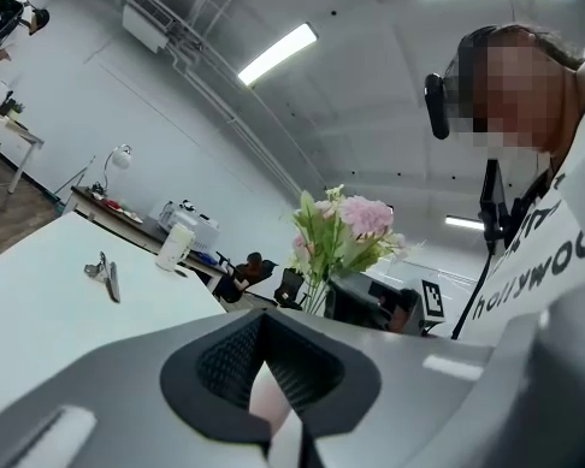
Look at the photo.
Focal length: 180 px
distance camera point (432, 235)
Tell me briefly. 3.79 meters, roughly.
What's the depth to the ceiling strip lights at (277, 54)? Tell me briefly. I'd estimate 1.38 meters.
Which is the far one, point (181, 140) or point (177, 261)? Tell me briefly. I'd go with point (181, 140).
please estimate depth for point (225, 137)
Tell me briefly. About 3.08 meters from the camera.
how far away is point (120, 104) from the camera in this shot
Tell me briefly. 1.63 meters from the camera.
I want to know how far point (340, 116) is from the camera. Tell me briefly. I'd say 2.86 meters.
what is distance of point (355, 87) to the camera
Tell me briefly. Point (355, 87) sits about 2.21 meters away.
